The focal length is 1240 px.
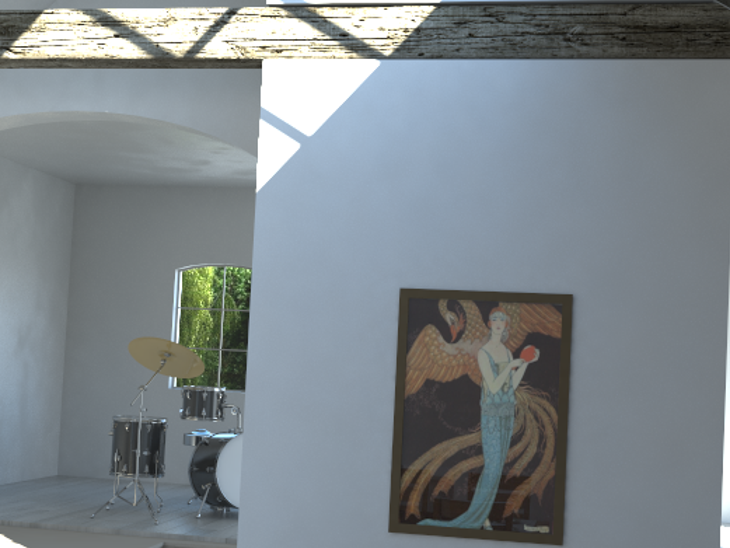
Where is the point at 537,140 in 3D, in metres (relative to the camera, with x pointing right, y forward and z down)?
(0.74, 5.33, -0.57)

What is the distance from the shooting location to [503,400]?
207 inches

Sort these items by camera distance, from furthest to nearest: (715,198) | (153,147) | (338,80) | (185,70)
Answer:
(153,147)
(185,70)
(338,80)
(715,198)

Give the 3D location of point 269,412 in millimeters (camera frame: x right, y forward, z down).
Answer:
(-419, 5442, 610)

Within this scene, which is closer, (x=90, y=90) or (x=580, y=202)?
(x=580, y=202)

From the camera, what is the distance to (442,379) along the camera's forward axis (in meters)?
5.31

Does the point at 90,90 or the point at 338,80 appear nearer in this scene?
the point at 338,80

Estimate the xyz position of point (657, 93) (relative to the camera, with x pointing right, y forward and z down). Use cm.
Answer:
(123, 525, -76)

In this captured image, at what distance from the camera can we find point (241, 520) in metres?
5.42

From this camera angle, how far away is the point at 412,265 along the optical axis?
17.6 ft

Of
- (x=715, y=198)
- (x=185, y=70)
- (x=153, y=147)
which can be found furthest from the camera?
(x=153, y=147)

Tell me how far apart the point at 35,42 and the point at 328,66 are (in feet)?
4.66

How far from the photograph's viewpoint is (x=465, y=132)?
5.39m

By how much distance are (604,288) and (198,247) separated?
758cm

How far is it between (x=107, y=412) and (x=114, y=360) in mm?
521

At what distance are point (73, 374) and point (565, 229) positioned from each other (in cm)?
820

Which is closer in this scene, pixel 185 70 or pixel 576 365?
pixel 576 365

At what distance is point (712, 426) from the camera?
5092 mm

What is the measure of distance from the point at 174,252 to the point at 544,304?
24.9 ft

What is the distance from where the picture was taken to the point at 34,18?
19.1 ft

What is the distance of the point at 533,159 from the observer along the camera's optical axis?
532 centimetres

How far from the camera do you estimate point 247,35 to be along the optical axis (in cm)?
562

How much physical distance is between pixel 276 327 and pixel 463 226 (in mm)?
928
